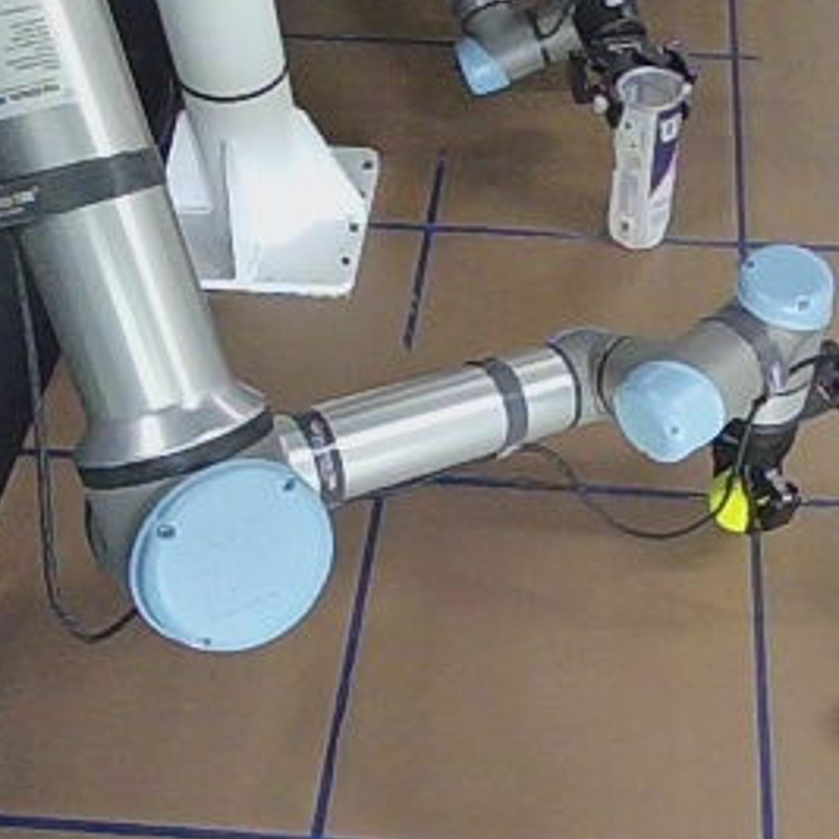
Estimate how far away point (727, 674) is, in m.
1.118
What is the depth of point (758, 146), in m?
1.571
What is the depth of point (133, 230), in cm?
61.9
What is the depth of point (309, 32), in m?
1.721
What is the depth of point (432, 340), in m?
1.368
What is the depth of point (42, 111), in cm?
58.9
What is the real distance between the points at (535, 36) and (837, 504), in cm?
72.4
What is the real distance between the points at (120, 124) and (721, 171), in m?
1.085
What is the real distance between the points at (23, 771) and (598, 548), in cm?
58.5
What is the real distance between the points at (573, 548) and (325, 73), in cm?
88.4
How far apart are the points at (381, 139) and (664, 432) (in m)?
0.891
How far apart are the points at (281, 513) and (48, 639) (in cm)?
59.4
